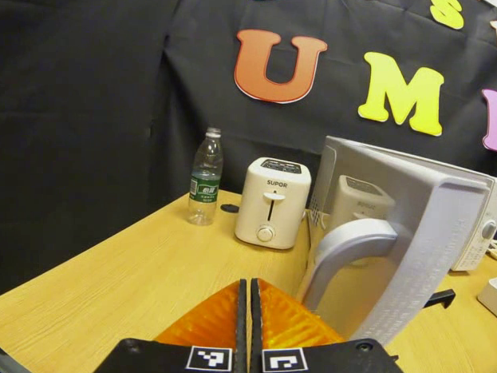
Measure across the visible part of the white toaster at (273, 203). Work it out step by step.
Real span ≈ 11.0 cm
Edge pixels: (242, 196), (304, 210)
Apparent span = √((304 - 242)² + (210 - 196)²) = 64 px
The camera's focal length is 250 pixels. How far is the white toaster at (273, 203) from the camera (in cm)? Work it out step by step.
Depth = focal length × real span / apparent span = 250 × 11.0 / 64 = 43.0 cm
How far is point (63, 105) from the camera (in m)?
0.48
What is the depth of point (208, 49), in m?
0.74
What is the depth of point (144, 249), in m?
0.36
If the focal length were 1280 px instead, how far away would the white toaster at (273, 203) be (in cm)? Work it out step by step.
Depth = focal length × real span / apparent span = 1280 × 11.0 / 64 = 220.0 cm
